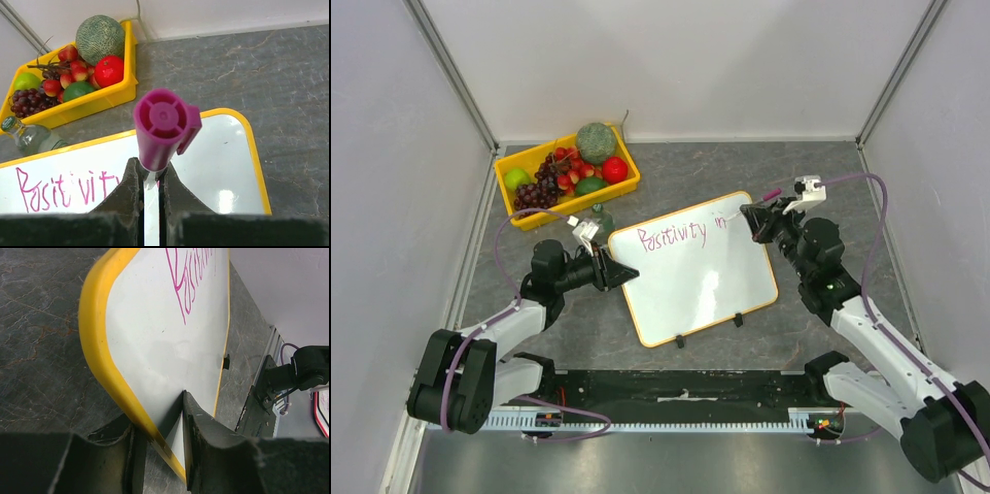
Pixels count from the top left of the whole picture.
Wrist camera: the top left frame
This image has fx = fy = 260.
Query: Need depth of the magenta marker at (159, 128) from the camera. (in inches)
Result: 2.4 inches
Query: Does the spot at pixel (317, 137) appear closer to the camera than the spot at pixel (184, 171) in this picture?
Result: nope
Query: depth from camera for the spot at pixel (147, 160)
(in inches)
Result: 3.4 inches
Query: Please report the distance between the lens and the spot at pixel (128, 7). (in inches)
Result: 25.2 inches
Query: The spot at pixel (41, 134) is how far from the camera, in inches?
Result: 16.8 inches
